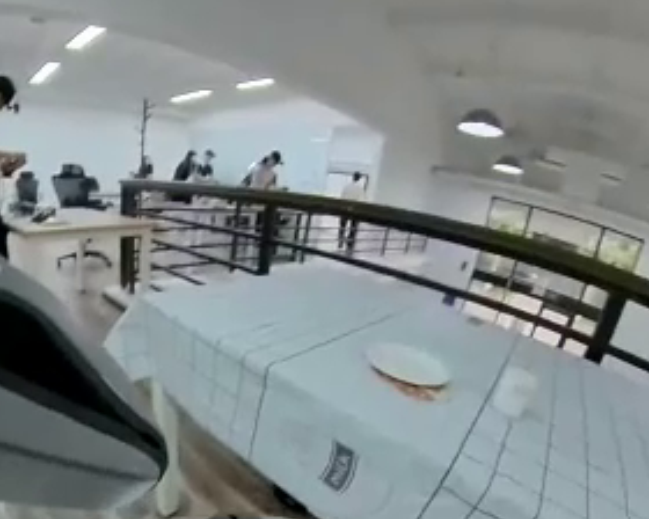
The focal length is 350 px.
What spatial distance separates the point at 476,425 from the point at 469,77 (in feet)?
17.04

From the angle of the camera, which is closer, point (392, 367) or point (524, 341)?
point (392, 367)

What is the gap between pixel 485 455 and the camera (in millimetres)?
406

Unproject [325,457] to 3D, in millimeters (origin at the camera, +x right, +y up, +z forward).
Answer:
(12, -287, 464)

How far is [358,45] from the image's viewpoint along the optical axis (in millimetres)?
3699

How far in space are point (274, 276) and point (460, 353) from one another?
57.8cm

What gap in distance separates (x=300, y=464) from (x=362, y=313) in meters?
0.44

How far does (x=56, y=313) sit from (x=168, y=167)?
527.3 cm

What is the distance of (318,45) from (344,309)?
11.037ft

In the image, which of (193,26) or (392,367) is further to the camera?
(193,26)

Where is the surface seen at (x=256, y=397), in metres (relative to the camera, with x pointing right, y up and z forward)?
(-0.107, -0.224, 0.532)

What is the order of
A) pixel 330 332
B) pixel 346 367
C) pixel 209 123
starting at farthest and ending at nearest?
1. pixel 209 123
2. pixel 330 332
3. pixel 346 367

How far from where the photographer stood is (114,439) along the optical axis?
81 mm

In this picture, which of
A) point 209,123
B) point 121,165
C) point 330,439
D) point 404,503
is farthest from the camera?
point 209,123

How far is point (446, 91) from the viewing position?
4.88 meters

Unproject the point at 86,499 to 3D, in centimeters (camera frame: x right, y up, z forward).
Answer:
(-6.7, -6.9, 7.0)

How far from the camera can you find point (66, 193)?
3.19 metres

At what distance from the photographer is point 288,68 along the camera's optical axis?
3343 mm

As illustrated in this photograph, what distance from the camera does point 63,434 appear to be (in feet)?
0.22

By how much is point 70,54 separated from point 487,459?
5.34 m

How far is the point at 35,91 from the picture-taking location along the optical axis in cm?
348.2

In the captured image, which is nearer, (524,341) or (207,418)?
(207,418)

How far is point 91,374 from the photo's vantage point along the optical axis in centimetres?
10.0
